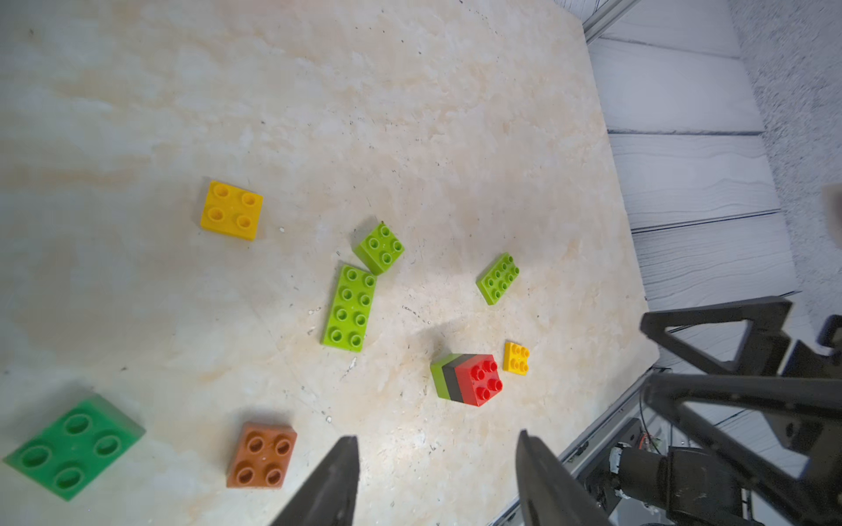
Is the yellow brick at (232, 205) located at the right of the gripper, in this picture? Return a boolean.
False

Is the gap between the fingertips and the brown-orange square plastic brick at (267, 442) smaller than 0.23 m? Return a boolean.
True

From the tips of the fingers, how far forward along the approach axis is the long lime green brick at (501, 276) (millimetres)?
Roughly 253 mm

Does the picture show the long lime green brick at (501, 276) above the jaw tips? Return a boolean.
True

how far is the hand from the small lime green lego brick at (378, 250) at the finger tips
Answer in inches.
Roughly 7.1 in

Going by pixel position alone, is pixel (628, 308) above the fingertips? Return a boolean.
True

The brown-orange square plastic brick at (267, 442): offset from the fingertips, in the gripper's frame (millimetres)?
Left 105 mm, then down 85 mm, then forward 61 mm

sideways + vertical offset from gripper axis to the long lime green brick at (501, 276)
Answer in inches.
Right 3.3 in, then down 2.7 in

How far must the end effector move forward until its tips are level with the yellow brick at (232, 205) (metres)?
Roughly 0.140 m

